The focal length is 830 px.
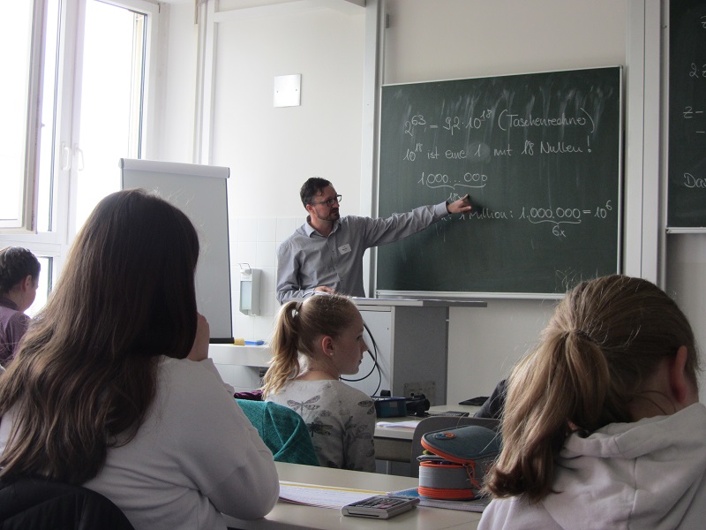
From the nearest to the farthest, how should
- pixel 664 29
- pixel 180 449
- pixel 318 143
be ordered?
pixel 180 449
pixel 664 29
pixel 318 143

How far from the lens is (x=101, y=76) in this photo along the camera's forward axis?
5570 millimetres

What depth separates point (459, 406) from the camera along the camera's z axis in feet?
11.4

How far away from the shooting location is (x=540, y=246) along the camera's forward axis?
15.0 ft

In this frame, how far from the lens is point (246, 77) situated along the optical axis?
18.5ft

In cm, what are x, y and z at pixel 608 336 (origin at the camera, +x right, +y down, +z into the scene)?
(37, 10, 119)

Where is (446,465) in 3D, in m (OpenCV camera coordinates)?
(0.19, 0.41, 1.71)

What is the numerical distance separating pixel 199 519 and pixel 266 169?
4.23 meters

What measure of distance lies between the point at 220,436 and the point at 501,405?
1.15 m

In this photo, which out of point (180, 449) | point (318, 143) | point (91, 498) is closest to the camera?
point (91, 498)

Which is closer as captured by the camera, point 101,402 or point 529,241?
point 101,402

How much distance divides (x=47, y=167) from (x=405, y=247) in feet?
7.62

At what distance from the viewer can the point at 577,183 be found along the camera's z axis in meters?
4.48

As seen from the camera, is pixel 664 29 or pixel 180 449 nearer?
pixel 180 449

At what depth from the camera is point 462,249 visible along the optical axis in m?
4.77

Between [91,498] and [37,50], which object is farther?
[37,50]

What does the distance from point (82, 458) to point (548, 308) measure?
11.8 ft

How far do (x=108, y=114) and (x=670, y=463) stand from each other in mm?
5142

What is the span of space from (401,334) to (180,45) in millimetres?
3022

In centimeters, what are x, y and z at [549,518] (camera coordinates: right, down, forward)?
(27, 35, 115)

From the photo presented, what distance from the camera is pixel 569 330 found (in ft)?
3.97

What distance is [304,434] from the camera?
2.17 meters

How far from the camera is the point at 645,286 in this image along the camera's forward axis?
1250mm
